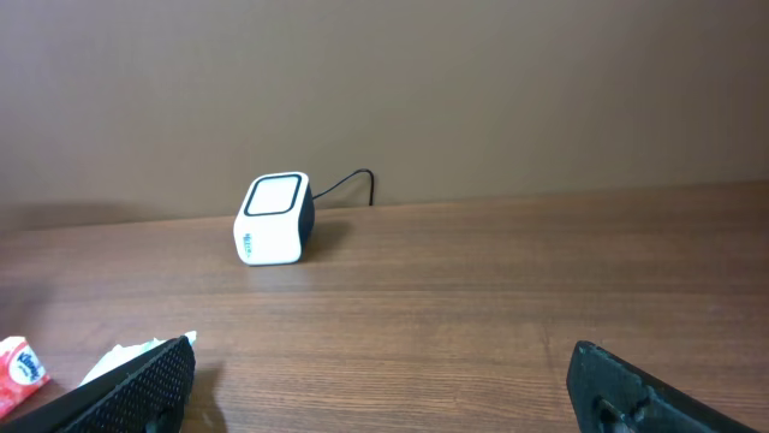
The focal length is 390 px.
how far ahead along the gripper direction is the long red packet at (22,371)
7.2 in.
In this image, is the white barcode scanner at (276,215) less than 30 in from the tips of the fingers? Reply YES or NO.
YES.
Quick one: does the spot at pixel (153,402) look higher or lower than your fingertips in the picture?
Lower.
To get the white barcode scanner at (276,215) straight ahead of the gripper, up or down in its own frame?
Down.
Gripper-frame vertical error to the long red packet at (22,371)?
7.9 in down.
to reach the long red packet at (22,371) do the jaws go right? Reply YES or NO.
NO.
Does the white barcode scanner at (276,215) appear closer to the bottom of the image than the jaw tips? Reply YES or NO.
NO.
